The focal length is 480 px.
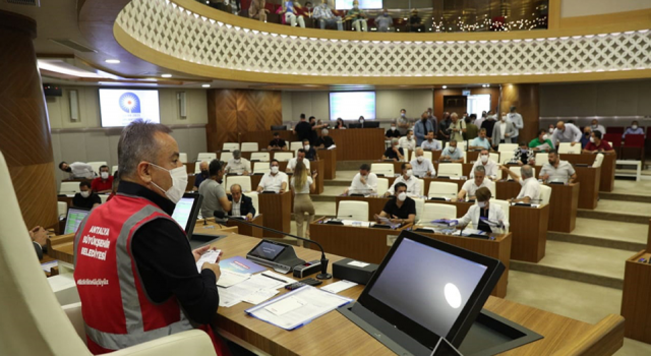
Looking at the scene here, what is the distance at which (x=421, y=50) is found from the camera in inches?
525

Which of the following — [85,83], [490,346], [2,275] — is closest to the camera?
[2,275]

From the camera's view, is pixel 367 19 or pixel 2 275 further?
pixel 367 19

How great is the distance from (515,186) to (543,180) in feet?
1.99

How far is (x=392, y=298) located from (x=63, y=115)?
43.1 feet

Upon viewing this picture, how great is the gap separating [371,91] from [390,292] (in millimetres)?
17386

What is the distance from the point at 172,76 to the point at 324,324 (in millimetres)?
9672

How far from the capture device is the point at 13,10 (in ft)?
15.1

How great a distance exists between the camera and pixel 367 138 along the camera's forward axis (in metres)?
13.6

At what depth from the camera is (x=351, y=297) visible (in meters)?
2.08

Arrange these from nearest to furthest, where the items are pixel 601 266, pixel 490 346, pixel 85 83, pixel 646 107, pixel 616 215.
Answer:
pixel 490 346 < pixel 601 266 < pixel 616 215 < pixel 85 83 < pixel 646 107

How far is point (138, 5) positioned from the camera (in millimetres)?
7195

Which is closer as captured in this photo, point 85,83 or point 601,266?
point 601,266

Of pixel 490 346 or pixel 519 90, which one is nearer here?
pixel 490 346

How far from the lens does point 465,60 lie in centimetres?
1330

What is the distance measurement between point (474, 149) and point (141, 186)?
1028cm

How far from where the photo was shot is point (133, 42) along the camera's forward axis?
692cm

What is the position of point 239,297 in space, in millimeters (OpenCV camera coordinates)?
(-370, 517, 2082)

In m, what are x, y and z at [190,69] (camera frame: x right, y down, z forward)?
(-2.69, -2.17, 9.64)

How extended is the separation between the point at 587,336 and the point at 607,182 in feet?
31.6

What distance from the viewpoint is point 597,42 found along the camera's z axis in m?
12.5

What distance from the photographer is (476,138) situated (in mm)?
11453

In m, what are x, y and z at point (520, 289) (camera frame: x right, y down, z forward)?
(2.46, 1.41, 6.10)
